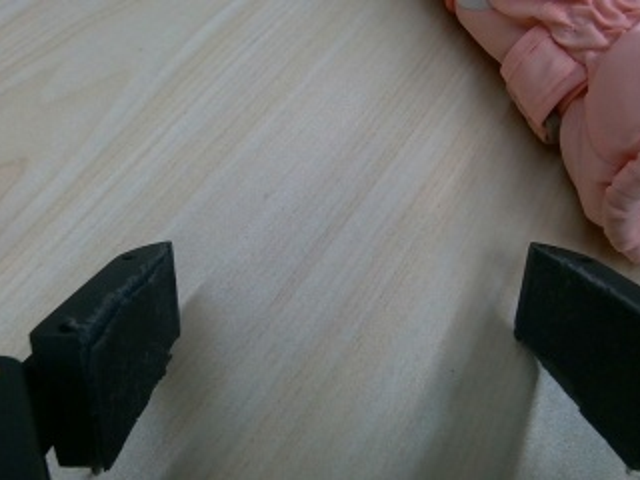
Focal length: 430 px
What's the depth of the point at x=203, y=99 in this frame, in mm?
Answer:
It's about 136 mm away.
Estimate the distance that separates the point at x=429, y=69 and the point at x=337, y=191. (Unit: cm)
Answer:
That's roughly 5.8 cm.
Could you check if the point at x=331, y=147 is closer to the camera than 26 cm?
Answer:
Yep.
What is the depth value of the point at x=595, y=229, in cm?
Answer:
12.0 cm from the camera.
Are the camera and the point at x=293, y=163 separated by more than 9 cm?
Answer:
Yep.
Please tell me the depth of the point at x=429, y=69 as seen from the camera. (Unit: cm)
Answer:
14.5 cm or so.
